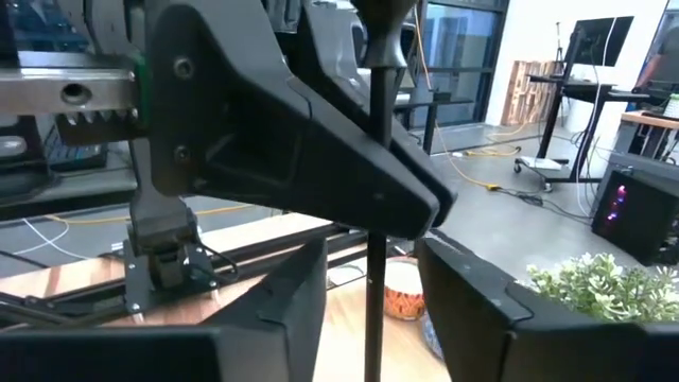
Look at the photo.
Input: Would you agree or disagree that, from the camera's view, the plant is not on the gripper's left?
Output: agree
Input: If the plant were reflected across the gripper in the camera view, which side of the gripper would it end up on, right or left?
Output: left
